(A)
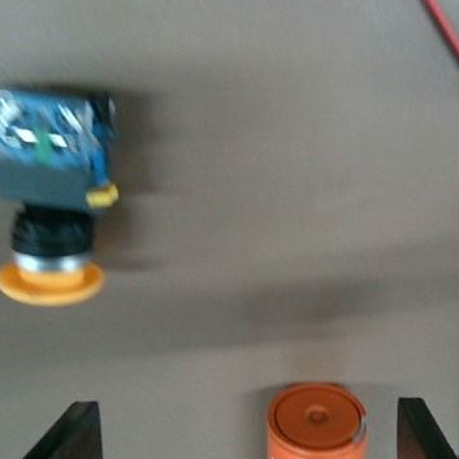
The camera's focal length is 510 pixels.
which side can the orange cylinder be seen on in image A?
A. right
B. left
A.
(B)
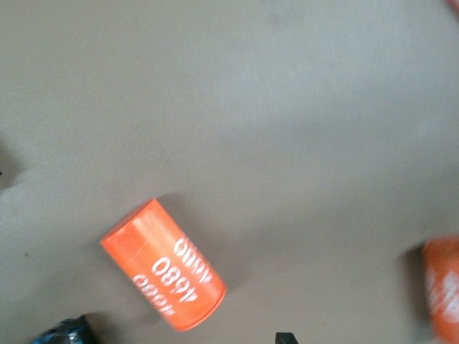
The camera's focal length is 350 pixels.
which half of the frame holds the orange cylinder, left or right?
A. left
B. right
A.
